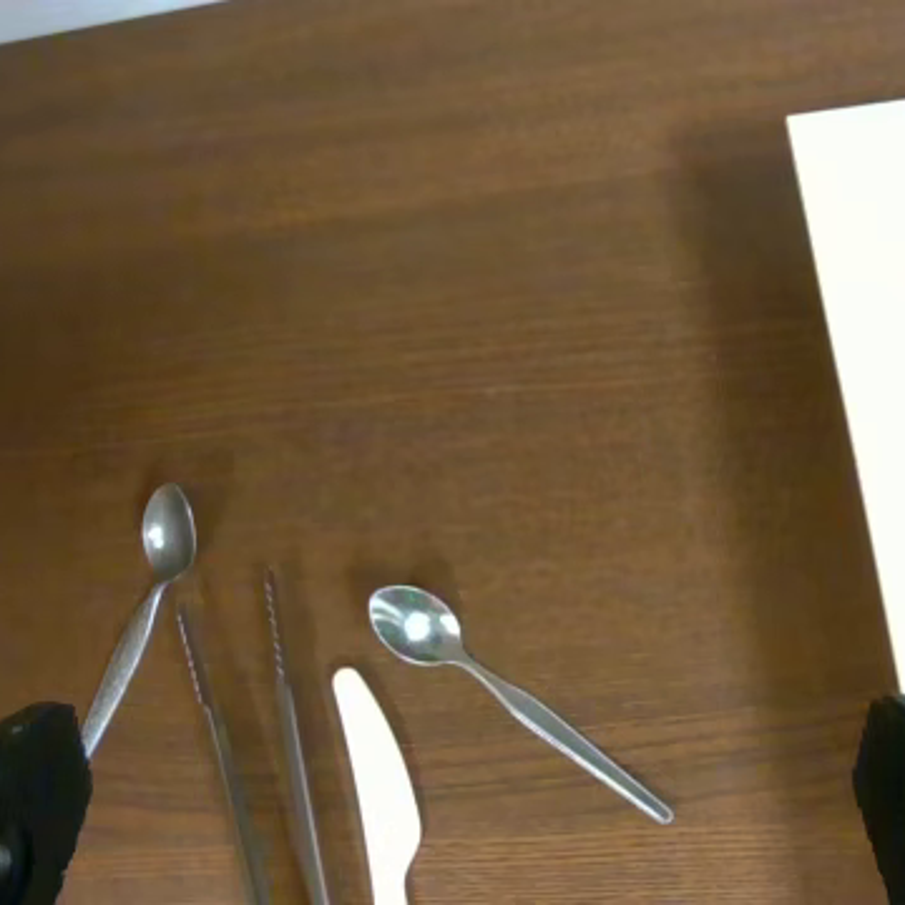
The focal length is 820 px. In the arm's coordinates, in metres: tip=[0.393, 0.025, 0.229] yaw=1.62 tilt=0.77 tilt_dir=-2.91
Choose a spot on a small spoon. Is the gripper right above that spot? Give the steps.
Small spoon: pixel (514, 685)
Going straight down, the gripper lands at: (578, 717)
Error right in the picture: about -0.025 m
Error up in the picture: about 0.012 m
Picture right, in the arm's axes = (cos(yaw), sin(yaw)) = (cos(1.62), sin(1.62)) = (-0.049, 0.999)
Picture up, in the arm's axes = (-sin(yaw), cos(yaw)) = (-0.999, -0.049)
Move = error right * picture right + error up * picture up = -0.025 * (-0.049, 0.999) + 0.012 * (-0.999, -0.049) = (-0.011, -0.026) m
Goal = tip + move = (0.393, 0.025) + (-0.011, -0.026) = (0.382, -0.001) m
Distance to move = sqrt((-0.011)^2 + (-0.026)^2) = 0.028 m
Lined up (within 0.02 m)? 0.028 >= 0.02, so no
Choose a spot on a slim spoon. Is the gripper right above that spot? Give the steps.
Slim spoon: pixel (152, 604)
Going straight down, the gripper lands at: (578, 717)
Error right in the picture: about -0.185 m
Error up in the picture: about 0.045 m
Picture right, in the arm's axes = (cos(yaw), sin(yaw)) = (cos(1.62), sin(1.62)) = (-0.049, 0.999)
Picture up, in the arm's axes = (-sin(yaw), cos(yaw)) = (-0.999, -0.049)
Move = error right * picture right + error up * picture up = -0.185 * (-0.049, 0.999) + 0.045 * (-0.999, -0.049) = (-0.036, -0.187) m
Goal = tip + move = (0.393, 0.025) + (-0.036, -0.187) = (0.357, -0.162) m
Distance to move = sqrt((-0.036)^2 + (-0.187)^2) = 0.190 m
Lined up (within 0.02 m)? 0.190 >= 0.02, so no
